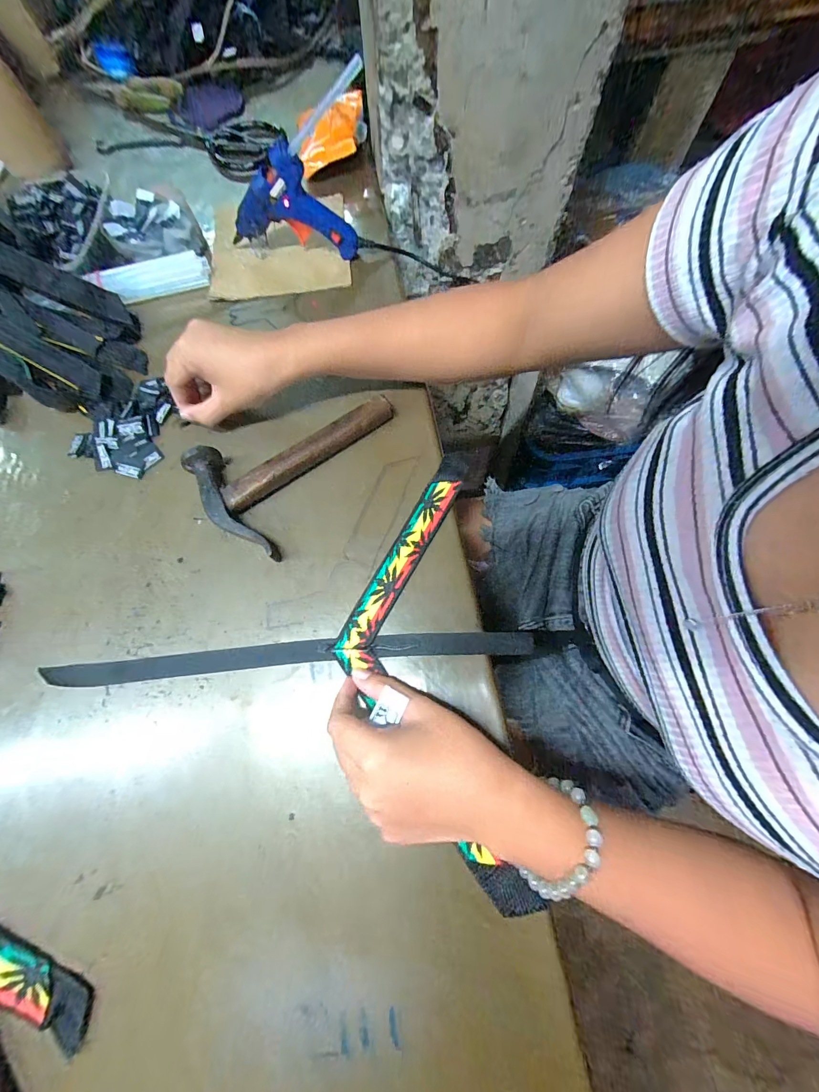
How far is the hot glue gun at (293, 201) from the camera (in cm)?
40.3
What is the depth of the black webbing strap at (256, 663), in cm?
29.1
